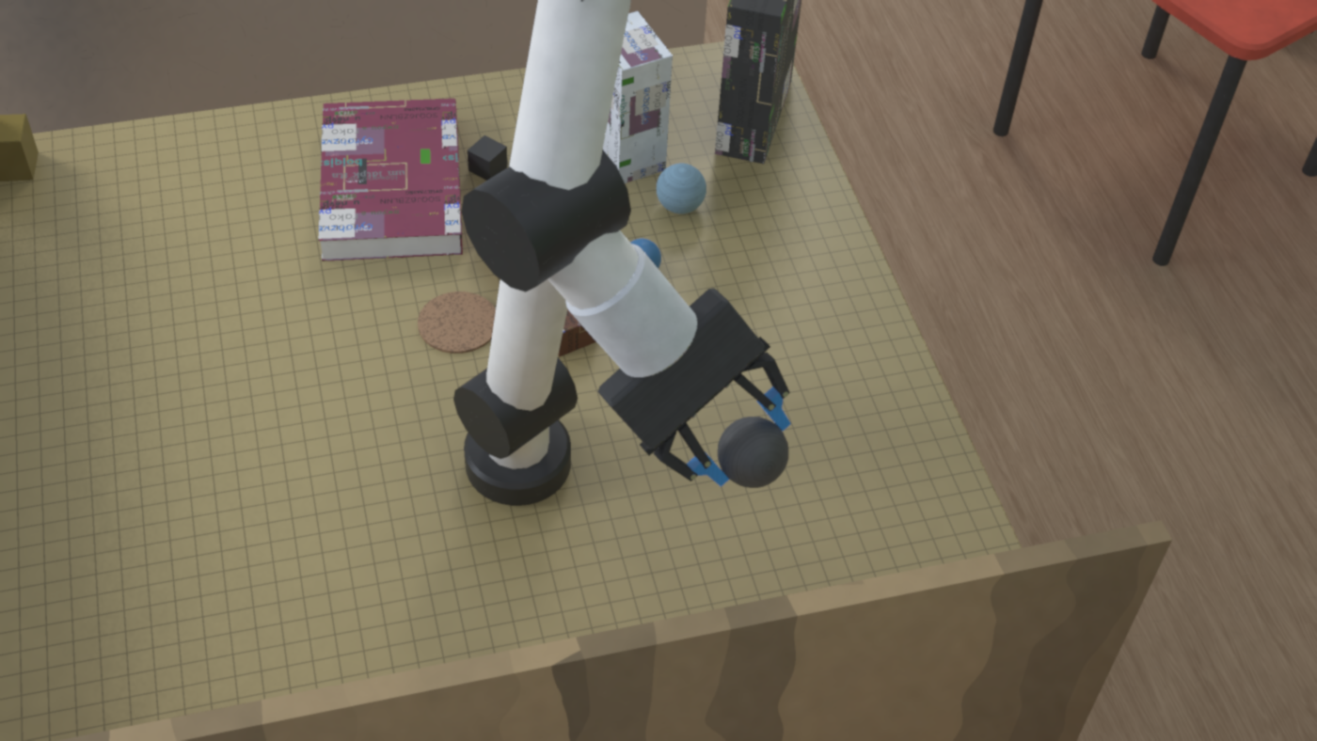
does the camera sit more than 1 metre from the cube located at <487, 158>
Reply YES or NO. YES.
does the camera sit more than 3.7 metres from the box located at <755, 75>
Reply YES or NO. NO.
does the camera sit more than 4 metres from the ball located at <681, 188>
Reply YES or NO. NO.
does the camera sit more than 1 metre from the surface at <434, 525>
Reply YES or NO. YES.
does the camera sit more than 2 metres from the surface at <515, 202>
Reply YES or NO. NO.
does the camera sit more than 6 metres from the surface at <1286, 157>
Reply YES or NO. NO.
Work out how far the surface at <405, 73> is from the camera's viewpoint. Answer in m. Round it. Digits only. 2.5
